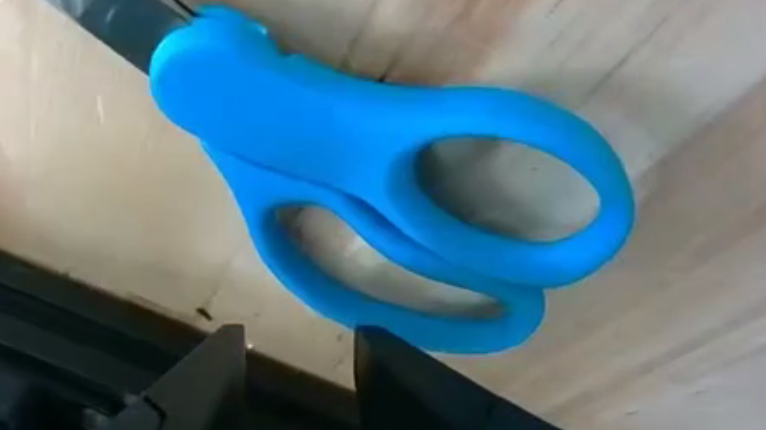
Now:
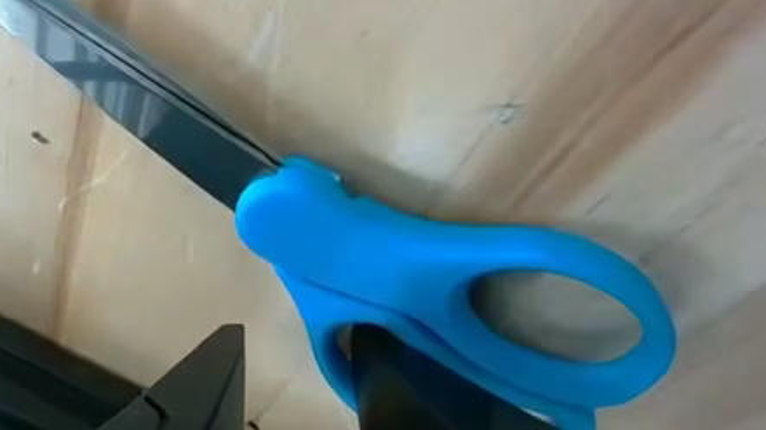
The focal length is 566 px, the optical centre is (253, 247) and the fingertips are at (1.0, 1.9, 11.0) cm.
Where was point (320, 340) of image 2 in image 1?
[257, 224]
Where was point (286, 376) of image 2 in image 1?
[225, 257]
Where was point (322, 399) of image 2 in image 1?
[268, 282]
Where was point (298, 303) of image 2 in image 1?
[230, 183]
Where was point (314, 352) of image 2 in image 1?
[252, 238]
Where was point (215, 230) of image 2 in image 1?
[125, 86]
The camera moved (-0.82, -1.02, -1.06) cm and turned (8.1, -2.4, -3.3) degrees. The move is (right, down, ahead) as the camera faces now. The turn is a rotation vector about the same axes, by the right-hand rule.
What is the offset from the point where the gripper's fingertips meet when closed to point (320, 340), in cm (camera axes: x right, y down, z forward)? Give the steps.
In image 1: (257, 224)
Lens distortion: small
With the camera's turn undone = (257, 224) rotated by (-8.1, 2.4, 3.3) degrees = (280, 305)
Disparity in x = 280 - 320 = -40 px
Pixels from centre = 280 - 253 = 27 px
Depth = (focal length * move right - pixels from centre * move ahead) / disparity = (566 * (-0.82) - 27 * (-1.06)) / (-40) = (-464.12 - (-28.62)) / (-40) = -435.5 / (-40) = 10.9 cm
Right of the camera = (x - centre x) * depth / focal length = (320 - 253) * 10.9 / 566 = 1.3 cm
Down from the camera = (y - centre y) * depth / focal length = (340 - 247) * 10.9 / 566 = 1.8 cm
Offset = (right, down, depth) - fingertips = (1.3, 1.8, 10.9) - (1.0, 1.9, 11.0) = (0.3, -0.1, -0.1) cm
Would closing now pinch that exact spot? yes
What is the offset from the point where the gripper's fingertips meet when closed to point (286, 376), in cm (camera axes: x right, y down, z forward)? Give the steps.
In image 1: (225, 257)
Lens distortion: small
With the camera's turn undone = (225, 257) rotated by (-8.1, 2.4, 3.3) degrees = (246, 337)
Disparity in x = 246 - 286 = -40 px
Pixels from centre = 246 - 253 = -7 px
Depth = (focal length * move right - pixels from centre * move ahead) / disparity = (566 * (-0.82) - (-7) * (-1.06)) / (-40) = (-464.12 - 7.42) / (-40) = -471.54 / (-40) = 11.8 cm
Right of the camera = (x - centre x) * depth / focal length = (286 - 253) * 11.8 / 566 = 0.7 cm
Down from the camera = (y - centre y) * depth / focal length = (376 - 247) * 11.8 / 566 = 2.7 cm
Offset = (right, down, depth) - fingertips = (0.7, 2.7, 11.8) - (1.0, 1.9, 11.0) = (-0.3, 0.8, 0.8) cm
Would closing now pinch that exact spot? maybe
